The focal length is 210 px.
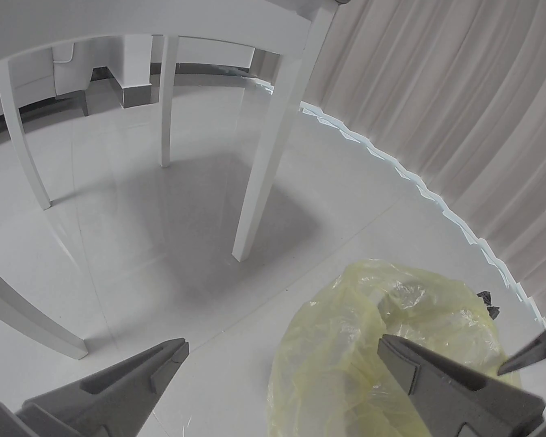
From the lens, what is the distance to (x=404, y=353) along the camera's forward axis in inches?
2.57

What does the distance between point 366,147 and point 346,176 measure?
63.1 centimetres

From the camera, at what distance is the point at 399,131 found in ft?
3.75

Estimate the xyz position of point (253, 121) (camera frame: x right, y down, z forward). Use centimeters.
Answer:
(-9.5, -48.2, 100.1)

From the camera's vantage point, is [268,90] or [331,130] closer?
[331,130]

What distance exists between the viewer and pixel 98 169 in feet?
1.60

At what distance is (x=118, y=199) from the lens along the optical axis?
17.20 inches

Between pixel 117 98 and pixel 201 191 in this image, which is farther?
pixel 117 98

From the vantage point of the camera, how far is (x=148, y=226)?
1.354ft

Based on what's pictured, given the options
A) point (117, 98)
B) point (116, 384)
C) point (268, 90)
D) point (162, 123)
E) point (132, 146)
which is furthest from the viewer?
point (268, 90)

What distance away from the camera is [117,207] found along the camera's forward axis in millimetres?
422

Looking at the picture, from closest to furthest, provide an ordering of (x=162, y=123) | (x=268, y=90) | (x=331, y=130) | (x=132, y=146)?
1. (x=162, y=123)
2. (x=132, y=146)
3. (x=331, y=130)
4. (x=268, y=90)

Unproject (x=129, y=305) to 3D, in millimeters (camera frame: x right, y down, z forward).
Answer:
(-241, 140, 291)

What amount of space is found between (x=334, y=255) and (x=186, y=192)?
406 mm

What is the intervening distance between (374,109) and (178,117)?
1.16 metres

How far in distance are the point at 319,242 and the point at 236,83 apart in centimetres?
163.3

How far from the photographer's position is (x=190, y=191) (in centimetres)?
52.5

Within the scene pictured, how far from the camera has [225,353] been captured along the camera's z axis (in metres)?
0.29

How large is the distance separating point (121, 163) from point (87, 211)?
205 millimetres

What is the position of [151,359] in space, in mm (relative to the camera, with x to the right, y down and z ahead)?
(-48, 54, 64)

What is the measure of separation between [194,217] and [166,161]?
0.722ft

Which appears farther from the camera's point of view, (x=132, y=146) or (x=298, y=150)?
(x=298, y=150)

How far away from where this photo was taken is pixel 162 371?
0.212ft
